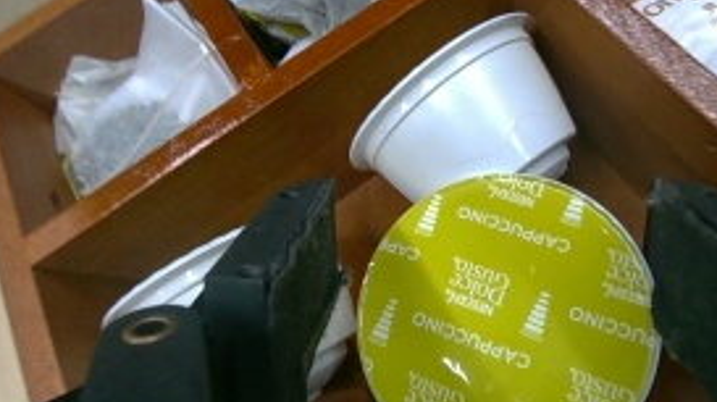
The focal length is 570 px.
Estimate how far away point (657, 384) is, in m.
0.12
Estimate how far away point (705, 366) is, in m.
0.07
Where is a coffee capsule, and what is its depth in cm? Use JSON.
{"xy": [510, 324], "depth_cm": 10.0}
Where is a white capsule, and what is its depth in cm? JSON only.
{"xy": [471, 111], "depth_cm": 11.3}
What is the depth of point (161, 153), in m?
0.12
